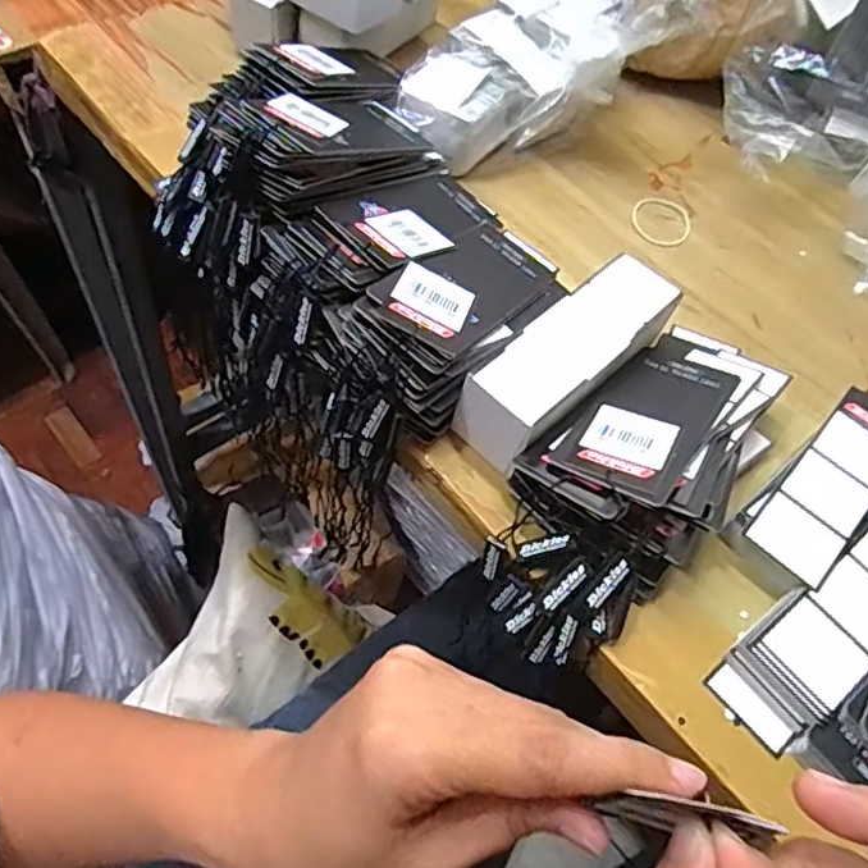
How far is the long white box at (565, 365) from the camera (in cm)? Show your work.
Opposite edges: (468, 445), (656, 271)
True size ≈ 12.5 cm
Apparent size = √((656 − 468)² + (445 − 271)²) = 256 px
Focal length ≈ 720 px
Distance = focal length × true size ÷ apparent size = 720 × 12.5 ÷ 256 = 35.2 cm
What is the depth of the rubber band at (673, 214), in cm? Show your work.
Opposite edges: (630, 222), (692, 222)
True size ≈ 3.9 cm
Apparent size = 692 − 630 = 62 px
Distance = focal length × true size ÷ apparent size = 720 × 3.9 ÷ 62 = 45.3 cm
